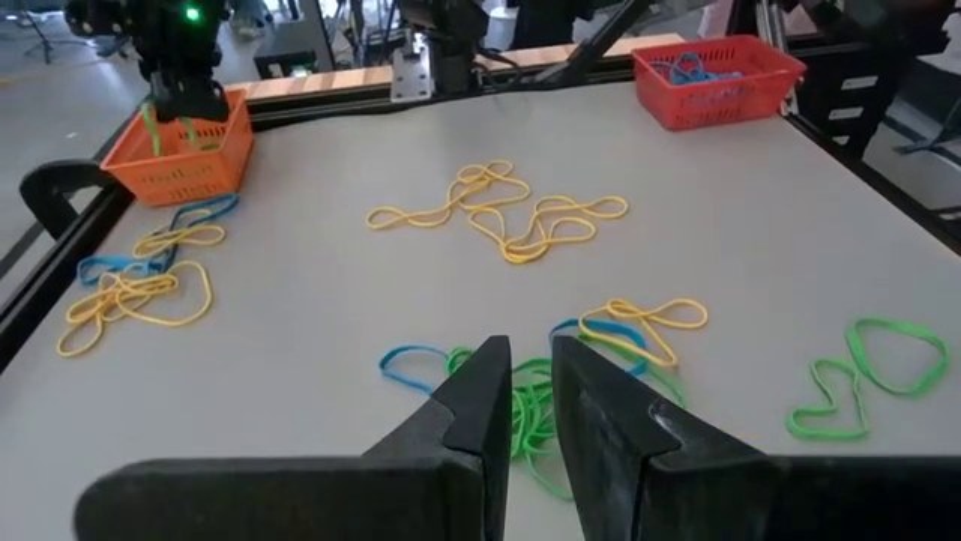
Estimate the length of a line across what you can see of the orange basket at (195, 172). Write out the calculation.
True size ~ 15.3 cm
Edge pixels: (104, 169), (252, 136)
Apparent size = sqrt((252 - 104)**2 + (169 - 136)**2) = 152 px
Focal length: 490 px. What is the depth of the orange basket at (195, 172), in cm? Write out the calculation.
Distance from the camera = focal length * true size / apparent size = 490 * 15.3 / 152 = 49.3 cm
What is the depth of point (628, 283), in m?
0.373
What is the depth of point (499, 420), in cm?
7.2
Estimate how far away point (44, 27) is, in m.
3.919
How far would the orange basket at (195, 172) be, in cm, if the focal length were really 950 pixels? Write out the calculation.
Distance from the camera = focal length * true size / apparent size = 950 * 15.3 / 152 = 95.6 cm
